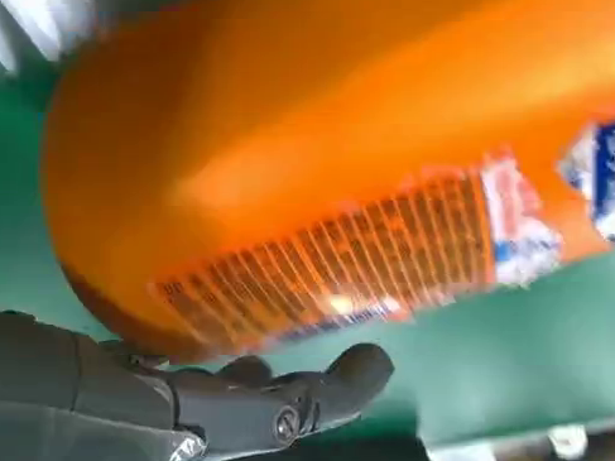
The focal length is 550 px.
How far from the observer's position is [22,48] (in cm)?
12.9

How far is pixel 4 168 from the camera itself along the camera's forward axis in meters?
0.168

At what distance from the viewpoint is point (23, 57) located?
0.131m

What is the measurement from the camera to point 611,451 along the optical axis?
82.1 cm
